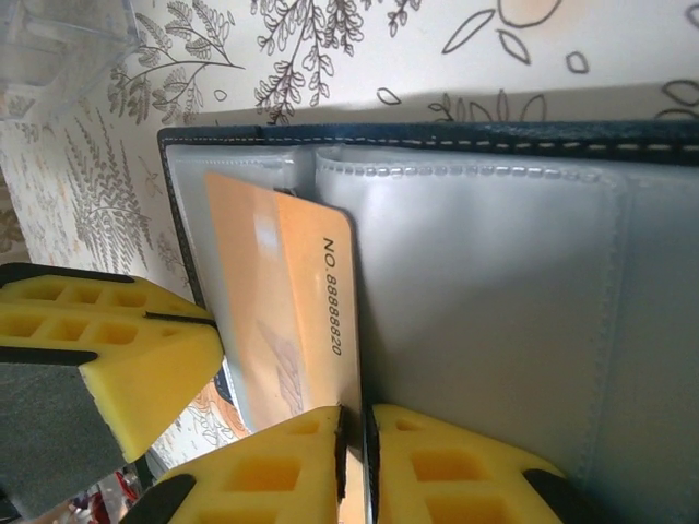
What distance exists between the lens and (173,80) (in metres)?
0.14

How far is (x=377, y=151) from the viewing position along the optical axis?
0.07 meters

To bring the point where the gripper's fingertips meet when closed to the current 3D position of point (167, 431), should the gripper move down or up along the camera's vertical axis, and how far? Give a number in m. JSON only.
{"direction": "down", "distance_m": 0.074}

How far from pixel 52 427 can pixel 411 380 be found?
94 mm

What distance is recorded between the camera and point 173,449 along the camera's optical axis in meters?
0.28

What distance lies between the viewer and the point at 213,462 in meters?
0.07

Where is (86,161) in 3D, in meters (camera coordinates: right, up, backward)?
(-0.147, 0.056, -0.234)

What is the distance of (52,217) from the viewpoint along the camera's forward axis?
0.36 metres

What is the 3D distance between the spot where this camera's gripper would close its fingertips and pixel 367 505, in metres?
0.02

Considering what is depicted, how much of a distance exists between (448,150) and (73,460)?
124mm

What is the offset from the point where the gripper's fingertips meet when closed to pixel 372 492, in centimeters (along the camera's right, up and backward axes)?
(0.3, -1.6, -0.2)

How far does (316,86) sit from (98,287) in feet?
0.33

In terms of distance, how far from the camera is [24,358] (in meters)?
0.10

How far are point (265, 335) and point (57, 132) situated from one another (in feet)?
0.81

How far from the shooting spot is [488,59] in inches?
2.46

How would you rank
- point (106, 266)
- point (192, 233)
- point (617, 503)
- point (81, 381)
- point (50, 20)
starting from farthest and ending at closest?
point (106, 266) > point (50, 20) > point (192, 233) > point (81, 381) > point (617, 503)

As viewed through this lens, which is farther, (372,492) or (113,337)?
(113,337)

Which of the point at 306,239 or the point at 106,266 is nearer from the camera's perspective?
the point at 306,239

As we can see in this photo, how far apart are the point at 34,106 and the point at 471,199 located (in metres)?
0.34

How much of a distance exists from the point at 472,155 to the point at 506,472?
4.7 cm

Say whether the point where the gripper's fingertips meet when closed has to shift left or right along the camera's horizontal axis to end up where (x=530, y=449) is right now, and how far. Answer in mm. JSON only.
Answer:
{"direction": "right", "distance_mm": 28}

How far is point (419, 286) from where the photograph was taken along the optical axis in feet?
0.24

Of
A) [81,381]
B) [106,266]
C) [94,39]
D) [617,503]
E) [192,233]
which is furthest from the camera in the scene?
[106,266]

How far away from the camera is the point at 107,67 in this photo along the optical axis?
6.78 inches

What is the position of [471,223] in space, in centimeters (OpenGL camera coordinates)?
(1.8, 0.6, -6.5)

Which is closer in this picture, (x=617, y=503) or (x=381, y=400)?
(x=617, y=503)

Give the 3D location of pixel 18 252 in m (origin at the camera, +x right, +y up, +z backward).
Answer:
(-0.479, 0.013, -0.603)
